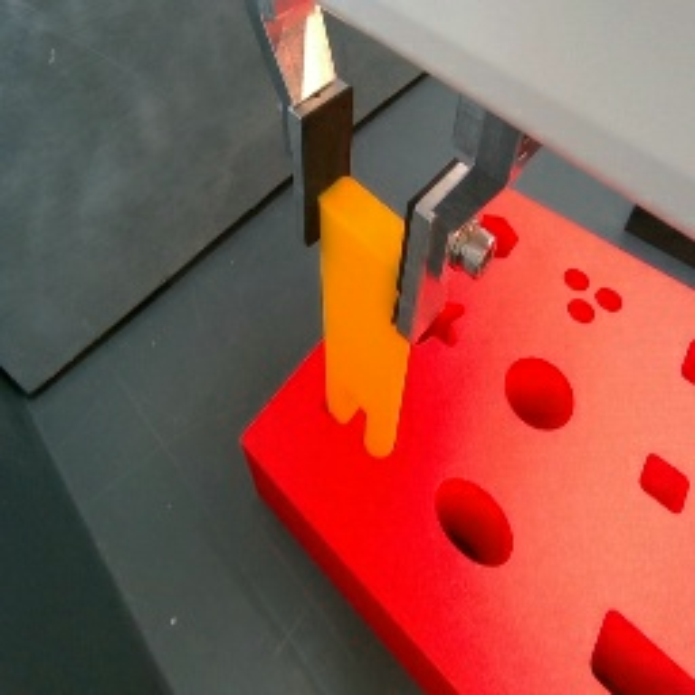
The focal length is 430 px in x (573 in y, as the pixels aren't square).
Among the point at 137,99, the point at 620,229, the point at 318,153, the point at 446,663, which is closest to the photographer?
the point at 318,153

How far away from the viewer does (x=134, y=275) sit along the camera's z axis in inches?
12.83

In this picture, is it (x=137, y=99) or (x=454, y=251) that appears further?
(x=137, y=99)

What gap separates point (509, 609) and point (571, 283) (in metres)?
0.173

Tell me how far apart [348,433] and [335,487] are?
0.075 ft

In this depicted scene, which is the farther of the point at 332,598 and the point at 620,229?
the point at 620,229

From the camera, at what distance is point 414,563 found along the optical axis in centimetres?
18.9

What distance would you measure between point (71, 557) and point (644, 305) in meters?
0.343

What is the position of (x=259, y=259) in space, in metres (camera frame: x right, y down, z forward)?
(-0.067, -0.057, 0.356)

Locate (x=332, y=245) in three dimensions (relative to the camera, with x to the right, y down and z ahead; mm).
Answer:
(-3, -30, 160)

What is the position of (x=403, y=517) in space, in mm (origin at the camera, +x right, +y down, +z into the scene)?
(30, 58, 199)

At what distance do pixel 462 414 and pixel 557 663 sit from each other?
0.091 meters

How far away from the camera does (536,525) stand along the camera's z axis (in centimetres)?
19.4

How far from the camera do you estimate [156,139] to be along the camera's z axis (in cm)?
33.4

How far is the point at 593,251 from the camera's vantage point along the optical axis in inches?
10.94

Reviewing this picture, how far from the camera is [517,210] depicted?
0.986ft

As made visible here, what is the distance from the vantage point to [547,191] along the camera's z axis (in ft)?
1.270

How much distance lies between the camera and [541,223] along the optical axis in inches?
11.50

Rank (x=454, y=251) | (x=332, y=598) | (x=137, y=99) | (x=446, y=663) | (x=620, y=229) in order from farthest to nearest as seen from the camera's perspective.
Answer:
1. (x=620, y=229)
2. (x=137, y=99)
3. (x=332, y=598)
4. (x=446, y=663)
5. (x=454, y=251)

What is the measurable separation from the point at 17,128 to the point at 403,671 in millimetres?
353

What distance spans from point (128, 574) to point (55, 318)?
0.151m

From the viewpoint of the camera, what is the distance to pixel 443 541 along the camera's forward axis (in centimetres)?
19.2

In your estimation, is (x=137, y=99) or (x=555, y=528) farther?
(x=137, y=99)
